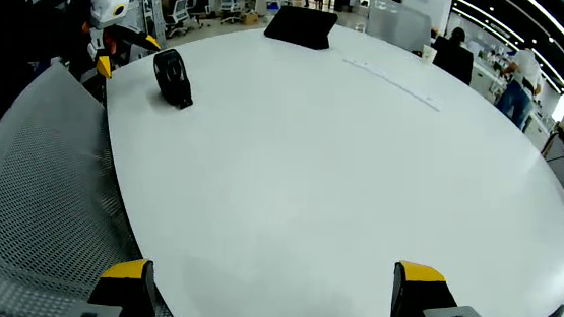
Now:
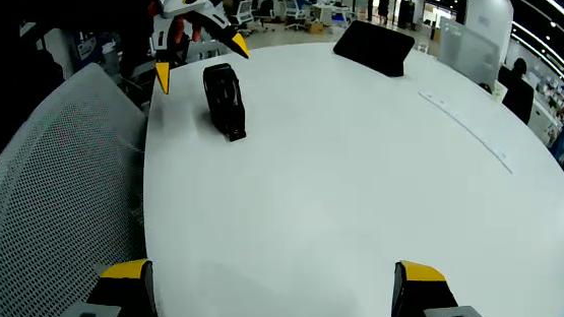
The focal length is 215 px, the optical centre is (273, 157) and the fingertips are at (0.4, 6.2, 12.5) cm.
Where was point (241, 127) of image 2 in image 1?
[188, 96]
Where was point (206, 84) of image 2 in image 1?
[157, 67]
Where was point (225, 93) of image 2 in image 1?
[173, 71]
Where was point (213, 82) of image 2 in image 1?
[164, 63]
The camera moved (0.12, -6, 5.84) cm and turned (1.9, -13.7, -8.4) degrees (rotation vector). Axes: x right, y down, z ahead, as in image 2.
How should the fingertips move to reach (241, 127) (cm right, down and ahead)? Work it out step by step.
Same point in image 1: (188, 96)
Lens distortion: too large to triangulate
Estimated depth ≈ 29.5 cm
Right of the camera = (x - centre x) · depth / focal length = (241 - 273) · 29.5 / 215 = -4.4 cm
Down from the camera = (y - centre y) · depth / focal length = (127 - 157) · 29.5 / 215 = -4.1 cm
From the fingertips = (right, down, depth) - fingertips = (-4.4, -4.1, 29.5) - (0.4, 6.2, 12.5) = (-4.8, -10.3, 17.0) cm
Would the fingertips close on that exact spot? no
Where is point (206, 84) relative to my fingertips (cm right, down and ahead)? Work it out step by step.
Same point in image 1: (157, 67)
Lens distortion: too large to triangulate
Estimated depth ≈ 30.0 cm
Right of the camera ≈ -10.0 cm
Down from the camera ≈ -10.9 cm
From the fingertips = (right, down, depth) - fingertips = (-10.0, -10.9, 30.0) - (0.4, 6.2, 12.5) = (-10.4, -17.1, 17.5) cm
Would the fingertips close on that exact spot? no
